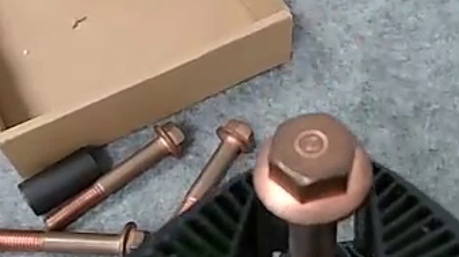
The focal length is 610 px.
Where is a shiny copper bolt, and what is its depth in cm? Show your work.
Pixel: (171, 138)
Edges: (45, 218), (182, 131)
Apparent span = √((182 − 45)² + (218 − 131)²) = 162 px
Real span ≈ 8.0 cm
Depth = focal length × real span ÷ apparent span = 610 × 8.0 ÷ 162 = 30.1 cm
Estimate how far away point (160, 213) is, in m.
0.32
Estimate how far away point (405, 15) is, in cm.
40.3
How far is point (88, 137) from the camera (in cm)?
33.7
